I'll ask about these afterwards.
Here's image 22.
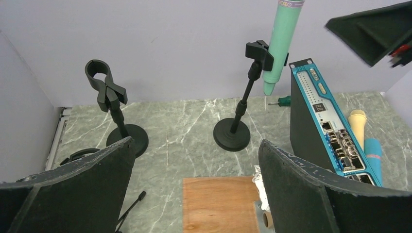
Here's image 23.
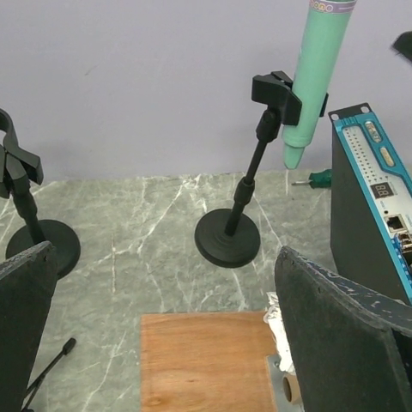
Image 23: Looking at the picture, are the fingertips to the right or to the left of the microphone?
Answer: left
